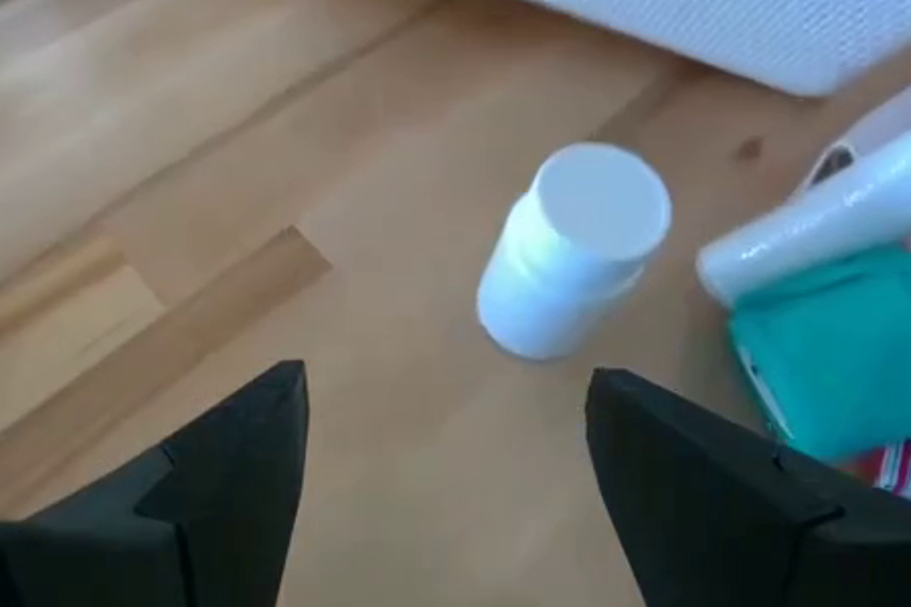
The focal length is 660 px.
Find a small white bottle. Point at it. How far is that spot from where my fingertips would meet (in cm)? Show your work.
Where the fingertips would meet: at (449, 390), depth ≈ 11.0 cm
Small white bottle: at (588, 225), depth ≈ 16.2 cm
Ahead = object depth − fingertip depth = 16.2 − 11.0 = 5.2 cm
Right of the fingertips ≈ 3.9 cm
Down from the fingertips ≈ -3.1 cm
Straight-line distance = √(ahead² + right² + down²) = √(5.2² + 3.9² + (-3.1)²) = 7.2 cm
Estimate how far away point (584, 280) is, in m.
0.168
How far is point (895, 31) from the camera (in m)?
0.215
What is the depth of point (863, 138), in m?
0.218
